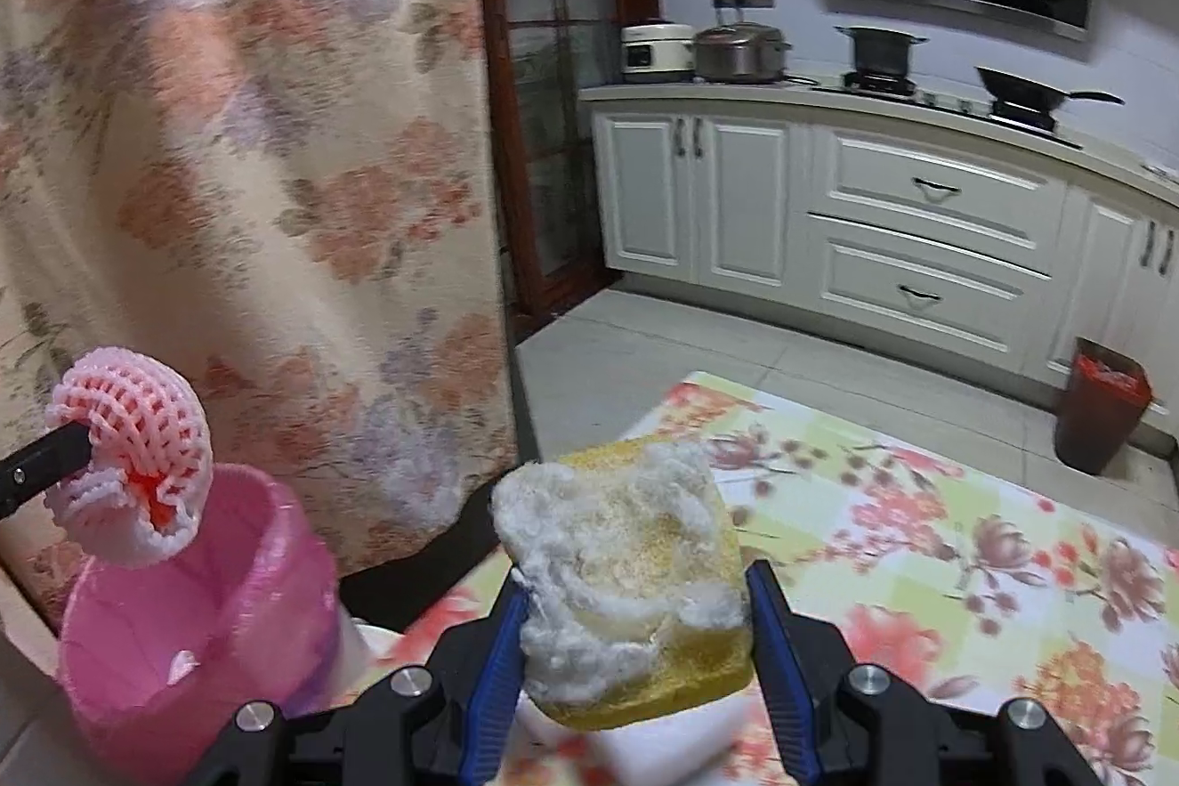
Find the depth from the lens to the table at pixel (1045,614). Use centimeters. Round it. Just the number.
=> 28
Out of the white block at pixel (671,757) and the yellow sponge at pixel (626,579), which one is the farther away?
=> white block
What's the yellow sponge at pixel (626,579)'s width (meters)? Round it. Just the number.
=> 0.04
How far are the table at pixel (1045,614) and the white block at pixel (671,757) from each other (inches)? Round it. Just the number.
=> 10
